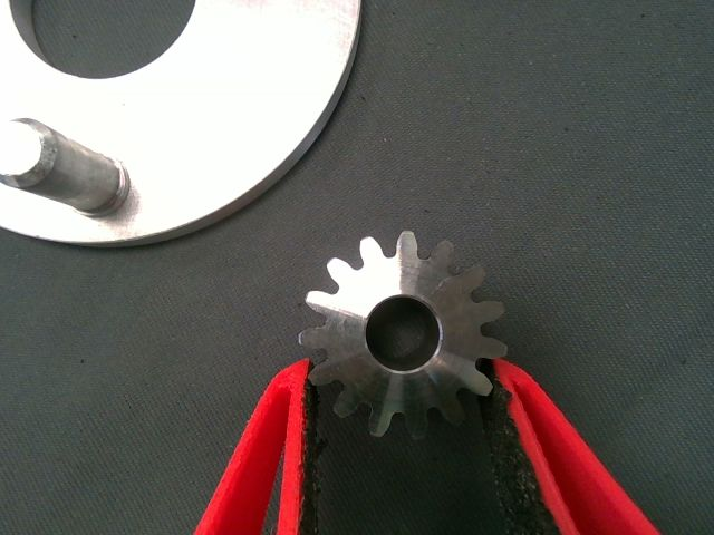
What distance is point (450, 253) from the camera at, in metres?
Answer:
0.087
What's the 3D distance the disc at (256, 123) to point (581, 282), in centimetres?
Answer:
9.2
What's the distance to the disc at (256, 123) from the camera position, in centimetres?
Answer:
10.8
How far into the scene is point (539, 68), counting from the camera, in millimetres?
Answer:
115
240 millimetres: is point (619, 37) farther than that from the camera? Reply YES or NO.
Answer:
NO.
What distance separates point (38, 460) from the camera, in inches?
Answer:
4.2
